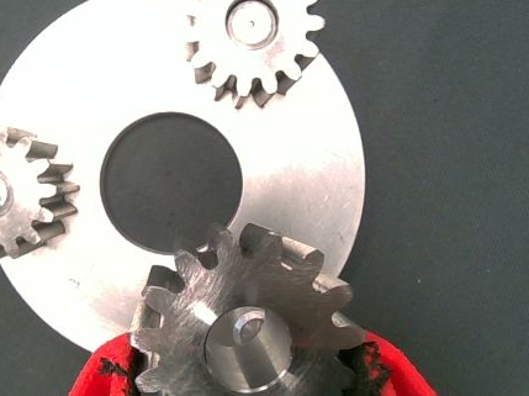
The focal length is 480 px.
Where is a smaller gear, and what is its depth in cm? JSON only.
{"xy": [243, 353], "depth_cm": 8.2}
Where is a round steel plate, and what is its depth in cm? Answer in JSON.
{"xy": [292, 164], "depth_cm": 16.7}
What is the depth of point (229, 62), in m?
0.14
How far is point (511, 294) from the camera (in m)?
0.18
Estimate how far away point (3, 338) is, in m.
0.18
